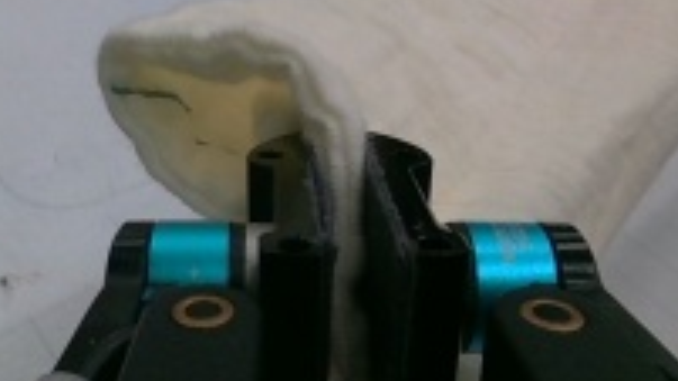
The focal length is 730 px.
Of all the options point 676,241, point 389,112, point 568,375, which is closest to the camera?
point 568,375

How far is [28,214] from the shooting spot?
246 millimetres

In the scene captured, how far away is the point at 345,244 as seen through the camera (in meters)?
0.098

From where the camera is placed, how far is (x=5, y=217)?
0.798 feet

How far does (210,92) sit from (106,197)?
15.0 cm

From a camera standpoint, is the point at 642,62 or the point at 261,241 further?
the point at 642,62

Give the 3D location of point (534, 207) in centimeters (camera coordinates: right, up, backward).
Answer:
(3.4, -0.3, -13.4)

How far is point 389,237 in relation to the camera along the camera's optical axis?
0.086 m

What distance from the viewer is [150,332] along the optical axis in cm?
6.6

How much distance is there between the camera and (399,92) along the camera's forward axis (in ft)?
0.447

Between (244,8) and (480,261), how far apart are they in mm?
67

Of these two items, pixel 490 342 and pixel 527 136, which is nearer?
pixel 490 342

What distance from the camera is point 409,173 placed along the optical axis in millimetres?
94

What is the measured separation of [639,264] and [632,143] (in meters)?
0.121

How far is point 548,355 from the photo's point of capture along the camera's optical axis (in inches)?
2.65

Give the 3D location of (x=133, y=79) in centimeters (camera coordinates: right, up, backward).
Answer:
(-3.6, 2.0, -12.5)

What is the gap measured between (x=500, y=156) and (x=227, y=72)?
0.179 feet

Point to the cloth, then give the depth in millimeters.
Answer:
(558, 45), 183 millimeters
